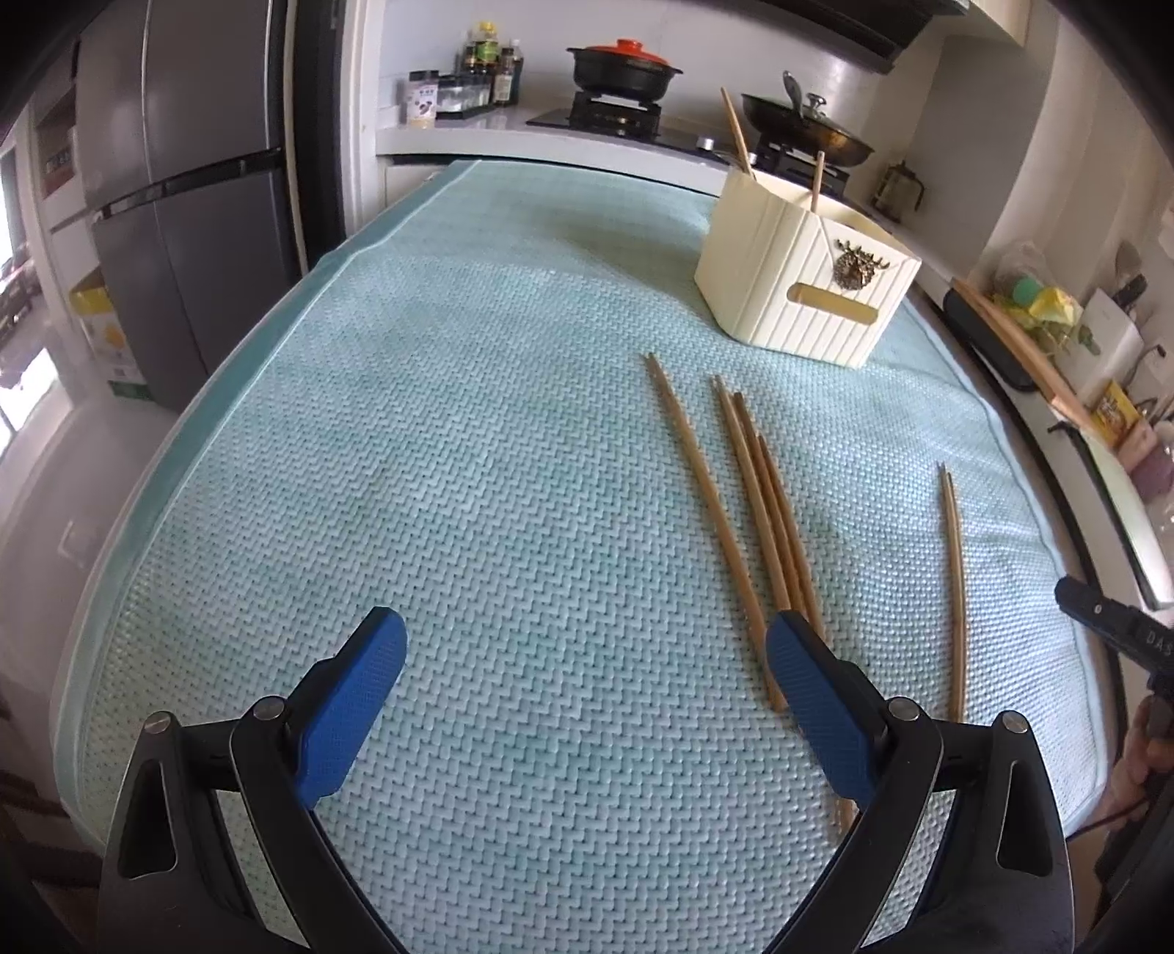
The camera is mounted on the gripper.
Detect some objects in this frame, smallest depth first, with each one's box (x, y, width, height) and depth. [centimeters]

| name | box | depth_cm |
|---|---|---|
| wooden chopstick | [646, 354, 139, 357] | 19.6 |
| wooden chopstick | [758, 434, 72, 212] | 19.9 |
| wooden chopstick | [713, 376, 77, 235] | 26.7 |
| white plastic box | [695, 168, 226, 200] | 29.1 |
| black pot | [743, 94, 130, 74] | 65.1 |
| gas stove | [528, 92, 320, 107] | 71.3 |
| glass kettle | [871, 160, 54, 64] | 83.9 |

